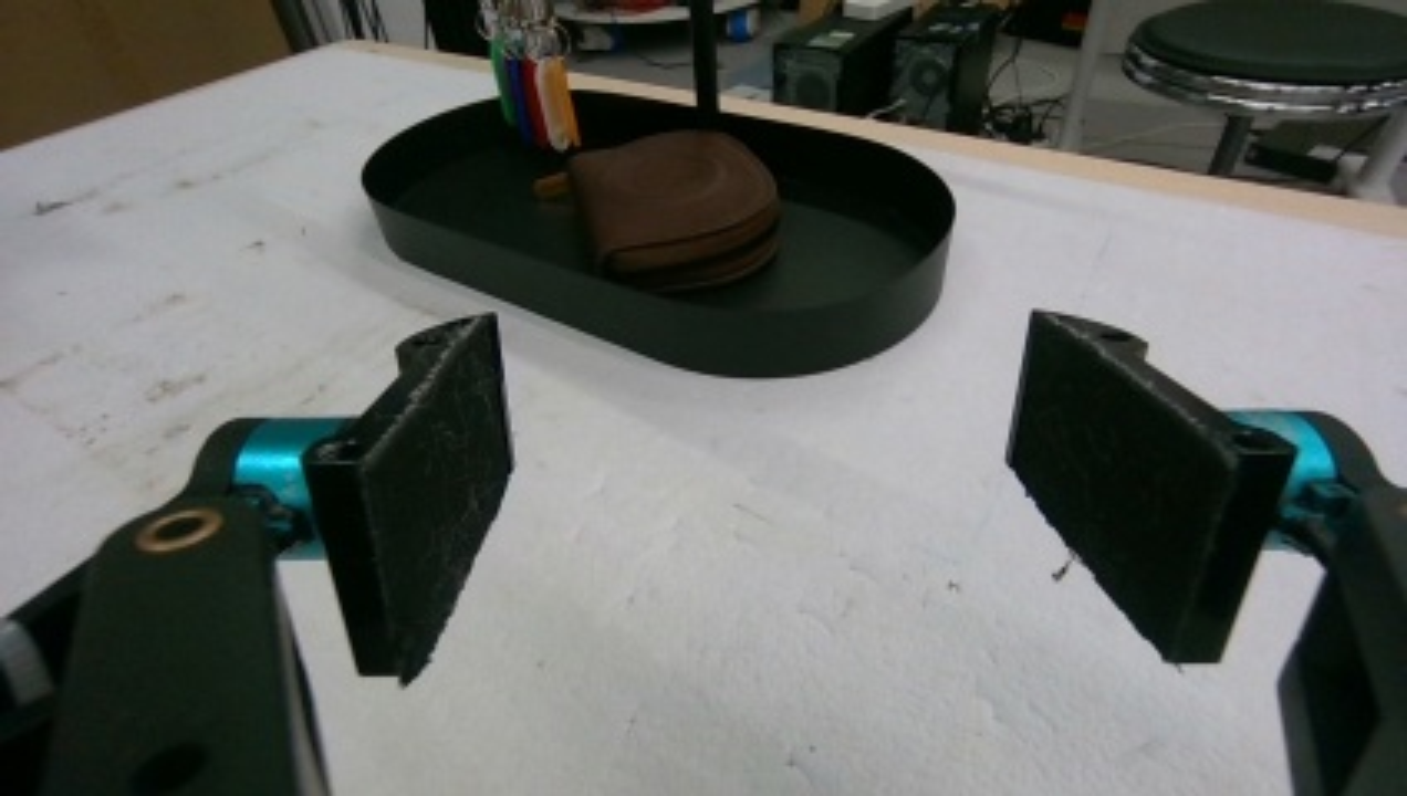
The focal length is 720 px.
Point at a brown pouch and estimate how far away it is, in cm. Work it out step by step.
Position in the image: (675, 190)
Endpoints: (589, 233), (773, 187)
Span in the image = sqrt((773 - 589)^2 + (233 - 187)^2) = 190 px
True span ≈ 8.0 cm
Depth = focal length * true span / span in the image = 720 * 8.0 / 190 = 30.3 cm
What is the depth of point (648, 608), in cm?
19.4
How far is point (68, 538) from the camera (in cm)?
22.7
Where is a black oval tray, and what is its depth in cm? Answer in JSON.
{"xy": [466, 190], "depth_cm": 39.5}
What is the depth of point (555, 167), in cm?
41.2
